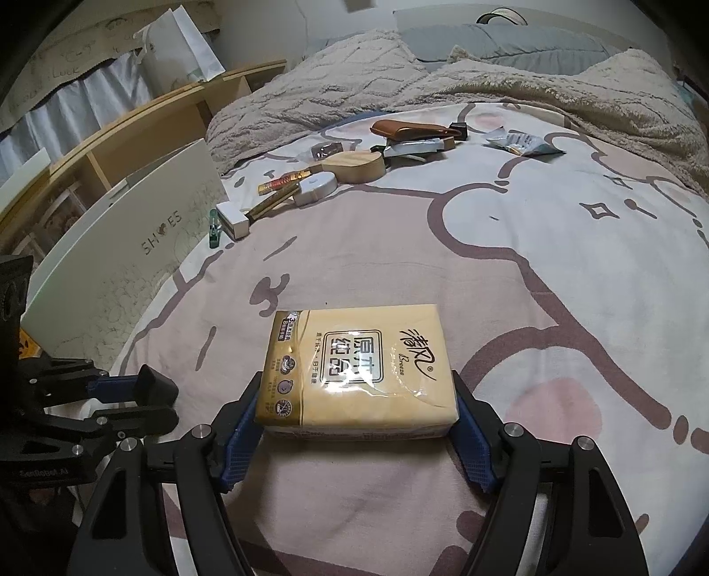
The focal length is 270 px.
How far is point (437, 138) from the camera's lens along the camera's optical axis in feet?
0.891

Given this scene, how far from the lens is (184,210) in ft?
0.864

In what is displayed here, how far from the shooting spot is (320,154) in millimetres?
354

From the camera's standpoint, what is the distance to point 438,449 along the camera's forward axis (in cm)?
8.6

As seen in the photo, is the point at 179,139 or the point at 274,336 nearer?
the point at 274,336

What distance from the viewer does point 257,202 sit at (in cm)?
32.8

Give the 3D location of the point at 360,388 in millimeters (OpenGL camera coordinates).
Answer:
(1, -29, -91)

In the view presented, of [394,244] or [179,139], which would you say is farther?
[179,139]

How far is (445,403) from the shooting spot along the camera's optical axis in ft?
0.278

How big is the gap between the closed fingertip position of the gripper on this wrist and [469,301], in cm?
6.7

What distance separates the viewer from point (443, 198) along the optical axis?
0.206 m

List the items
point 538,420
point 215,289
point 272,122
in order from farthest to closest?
point 272,122, point 215,289, point 538,420

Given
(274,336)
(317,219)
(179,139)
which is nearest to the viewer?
(274,336)

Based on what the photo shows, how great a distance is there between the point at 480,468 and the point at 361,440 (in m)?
0.046

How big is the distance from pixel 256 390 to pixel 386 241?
13.0 centimetres

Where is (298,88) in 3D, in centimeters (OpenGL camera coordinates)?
(-14.7, 55.0, -52.4)

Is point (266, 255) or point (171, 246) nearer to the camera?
point (266, 255)

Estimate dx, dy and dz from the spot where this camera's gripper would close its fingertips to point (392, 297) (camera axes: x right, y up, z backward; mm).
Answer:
(18, 40, -18)

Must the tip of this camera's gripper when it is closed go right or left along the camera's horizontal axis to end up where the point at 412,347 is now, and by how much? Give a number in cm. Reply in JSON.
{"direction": "right", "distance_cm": 2.0}

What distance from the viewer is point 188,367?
0.151 metres

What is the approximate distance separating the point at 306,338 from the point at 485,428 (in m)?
0.074

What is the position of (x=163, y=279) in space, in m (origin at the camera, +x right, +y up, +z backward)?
(-0.217, 0.029, -0.251)

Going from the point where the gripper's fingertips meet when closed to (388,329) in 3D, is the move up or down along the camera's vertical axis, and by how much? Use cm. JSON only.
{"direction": "up", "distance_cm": 2.7}

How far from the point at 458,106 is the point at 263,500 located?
51.2 centimetres

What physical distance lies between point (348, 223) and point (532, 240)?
0.140 m

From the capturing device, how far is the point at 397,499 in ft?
0.252
